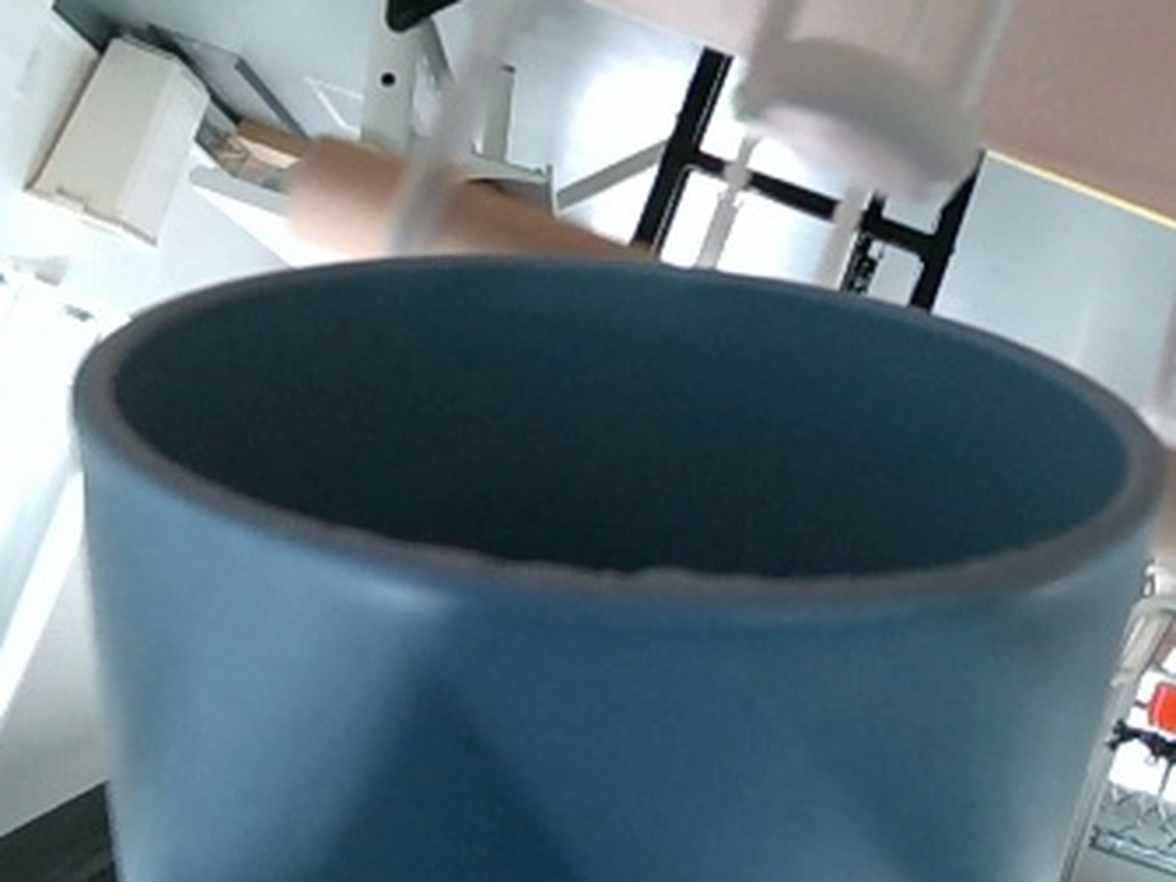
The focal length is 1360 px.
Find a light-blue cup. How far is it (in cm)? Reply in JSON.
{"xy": [607, 649], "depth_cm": 7.1}
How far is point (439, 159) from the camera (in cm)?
15.0
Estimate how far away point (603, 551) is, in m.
0.143
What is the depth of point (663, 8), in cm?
50.4
